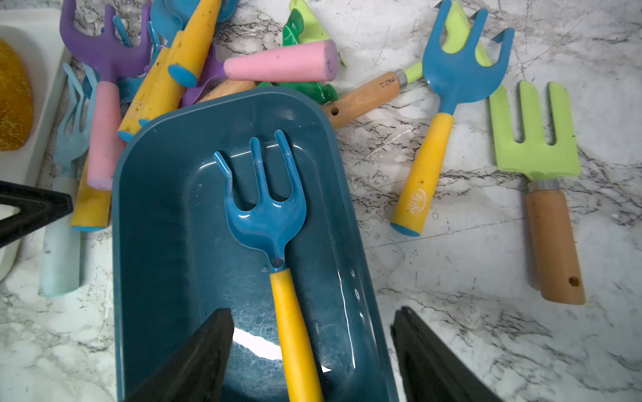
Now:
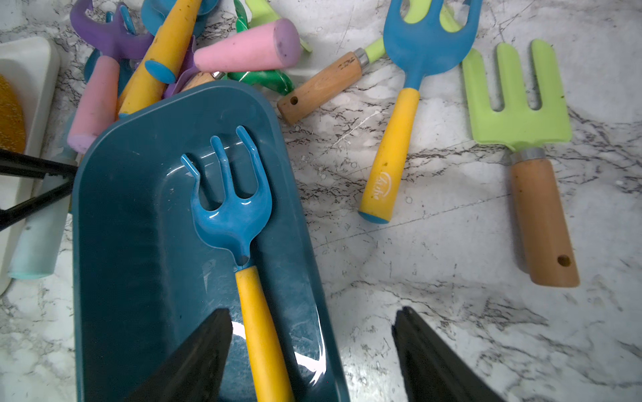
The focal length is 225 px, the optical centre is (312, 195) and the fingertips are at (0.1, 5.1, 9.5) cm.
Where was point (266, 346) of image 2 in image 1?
[300, 346]
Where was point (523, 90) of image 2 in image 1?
[540, 126]
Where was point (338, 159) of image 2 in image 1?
[370, 171]
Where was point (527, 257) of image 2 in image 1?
[538, 275]
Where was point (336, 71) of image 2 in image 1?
[377, 88]
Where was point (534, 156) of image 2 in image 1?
[550, 187]
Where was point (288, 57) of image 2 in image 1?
[332, 73]
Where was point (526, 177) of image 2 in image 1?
[543, 205]
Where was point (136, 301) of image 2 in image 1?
[166, 296]
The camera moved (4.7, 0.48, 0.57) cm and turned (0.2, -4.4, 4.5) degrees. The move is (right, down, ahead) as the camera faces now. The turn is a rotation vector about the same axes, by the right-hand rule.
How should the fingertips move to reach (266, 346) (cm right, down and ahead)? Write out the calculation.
Match in image 1: (300, 346)
Lens distortion: small
With the camera's turn undone = (300, 346) rotated by (-0.2, 4.4, -4.5) degrees = (329, 347)
Shift in x = 329 - 266 = 63 px
Pixels from centre = 329 - 312 = 17 px
Depth = (focal length * move right - pixels from centre * move ahead) / shift = (225 * 4.7 - 17 * 0.57) / 63 = (1057.5 - 9.69) / 63 = 1047.81 / 63 = 16.6 cm
Right of the camera ~ -3.4 cm
Down from the camera ~ 10.4 cm
Offset = (right, down, depth) - fingertips = (-3.4, 10.4, 16.6) - (0.1, 5.1, 9.5) = (-3.5, 5.3, 7.1) cm
If I closed now, would that point be between the fingertips? no
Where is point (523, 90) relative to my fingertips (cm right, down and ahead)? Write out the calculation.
Match in image 1: (540, 126)
Lens distortion: small
With the camera's turn undone = (540, 126) rotated by (-0.2, 4.4, -4.5) degrees = (571, 101)
Shift in x = 571 - 523 = 48 px
Pixels from centre = 571 - 312 = 259 px
Depth = (focal length * move right - pixels from centre * move ahead) / shift = (225 * 4.7 - 259 * 0.57) / 48 = (1057.5 - 147.63) / 48 = 909.87 / 48 = 19.0 cm
Right of the camera ~ 17.9 cm
Down from the camera ~ -8.2 cm
Offset = (right, down, depth) - fingertips = (17.9, -8.2, 19.0) - (0.1, 5.1, 9.5) = (17.8, -13.3, 9.5) cm
If I closed now, would that point be between the fingertips? no
